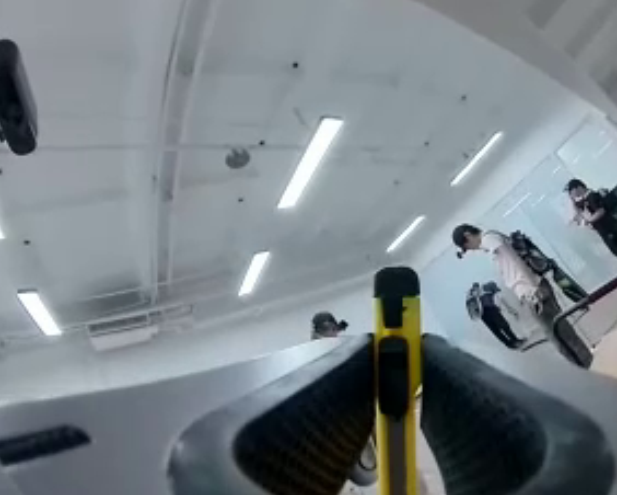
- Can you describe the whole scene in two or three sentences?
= A gripper with dark, textured fingers holds a yellow and black utility knife upright in the foreground. Behind it is a bright white room with strip lights on the ceiling. A few people in dark caps are in the background, mostly on the right.
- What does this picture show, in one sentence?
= It shows a gripper holding a yellow and black cutter in a white room, with people wearing caps in the background.
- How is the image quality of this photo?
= The picture is brightly lit but rather soft and low in detail.
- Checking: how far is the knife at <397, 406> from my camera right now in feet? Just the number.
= 0.4
